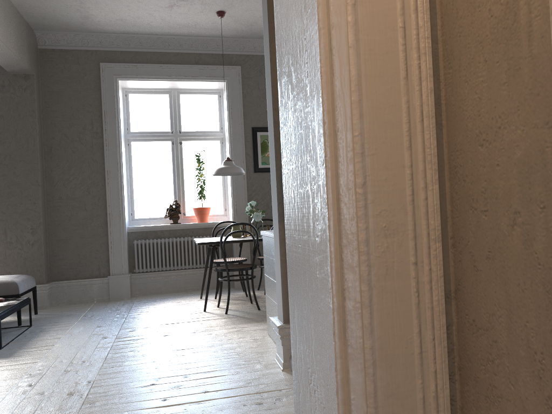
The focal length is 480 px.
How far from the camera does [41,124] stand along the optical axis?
228 inches

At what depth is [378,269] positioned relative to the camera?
866 mm

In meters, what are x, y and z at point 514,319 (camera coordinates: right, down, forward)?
(0.35, 0.18, 0.77)

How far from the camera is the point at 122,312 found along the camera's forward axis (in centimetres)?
514

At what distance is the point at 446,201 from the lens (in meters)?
0.94

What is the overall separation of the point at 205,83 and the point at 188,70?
0.92ft

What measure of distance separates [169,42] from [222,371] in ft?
15.1

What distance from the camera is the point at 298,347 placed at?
45.0 inches

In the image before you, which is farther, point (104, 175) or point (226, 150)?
point (226, 150)

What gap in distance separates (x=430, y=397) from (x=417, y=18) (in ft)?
2.32

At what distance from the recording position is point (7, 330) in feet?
15.0

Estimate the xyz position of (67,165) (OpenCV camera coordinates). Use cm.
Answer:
(-282, -51, 589)

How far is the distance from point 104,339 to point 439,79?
3.89m

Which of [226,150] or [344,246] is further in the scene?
[226,150]

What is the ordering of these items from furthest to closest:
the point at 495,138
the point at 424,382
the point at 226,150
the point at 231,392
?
the point at 226,150
the point at 231,392
the point at 424,382
the point at 495,138

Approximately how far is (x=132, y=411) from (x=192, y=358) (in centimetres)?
87

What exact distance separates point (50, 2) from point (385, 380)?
5510 millimetres

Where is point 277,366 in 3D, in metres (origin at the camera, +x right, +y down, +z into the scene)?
(-0.13, 1.04, 3.12)

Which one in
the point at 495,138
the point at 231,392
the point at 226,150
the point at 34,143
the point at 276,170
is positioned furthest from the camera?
the point at 226,150

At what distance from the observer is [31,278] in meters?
5.20

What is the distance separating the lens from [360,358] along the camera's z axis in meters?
0.86

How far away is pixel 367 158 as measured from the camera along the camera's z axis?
87 centimetres

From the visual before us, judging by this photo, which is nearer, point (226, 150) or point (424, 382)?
point (424, 382)
